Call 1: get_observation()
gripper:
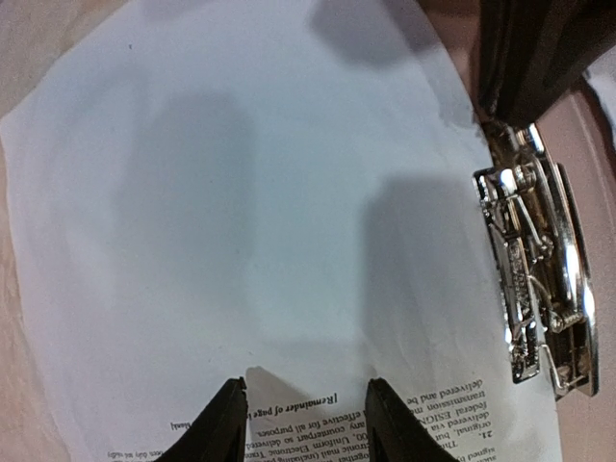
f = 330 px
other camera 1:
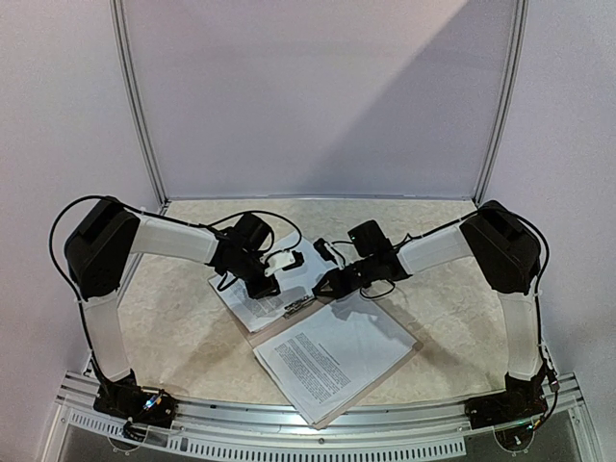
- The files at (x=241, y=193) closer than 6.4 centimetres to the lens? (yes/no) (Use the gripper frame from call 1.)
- no
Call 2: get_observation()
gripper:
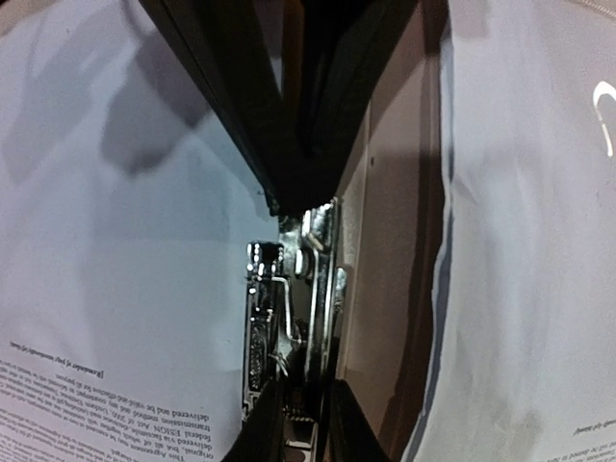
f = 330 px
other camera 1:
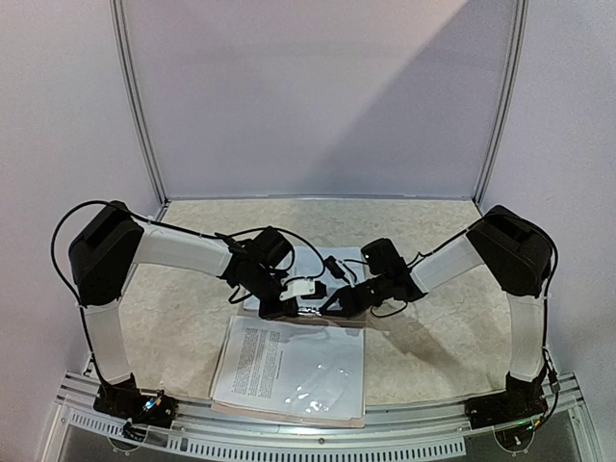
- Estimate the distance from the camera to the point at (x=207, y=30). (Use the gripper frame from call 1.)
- Roughly 11.3 centimetres.
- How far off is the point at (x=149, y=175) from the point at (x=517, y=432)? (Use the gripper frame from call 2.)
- I'd say 15.8 centimetres.
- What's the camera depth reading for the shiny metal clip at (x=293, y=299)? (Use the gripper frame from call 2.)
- Around 9.2 centimetres.
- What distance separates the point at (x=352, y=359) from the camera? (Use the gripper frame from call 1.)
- Roughly 9.6 centimetres from the viewpoint.
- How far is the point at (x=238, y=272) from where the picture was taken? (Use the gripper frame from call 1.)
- Looks like 10.5 centimetres.
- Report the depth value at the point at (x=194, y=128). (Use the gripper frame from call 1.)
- About 11.1 centimetres from the camera.
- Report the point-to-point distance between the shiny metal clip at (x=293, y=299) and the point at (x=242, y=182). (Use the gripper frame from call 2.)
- Straight line: 3.8 centimetres.
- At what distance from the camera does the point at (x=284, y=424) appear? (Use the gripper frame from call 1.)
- Close to 9.9 centimetres.
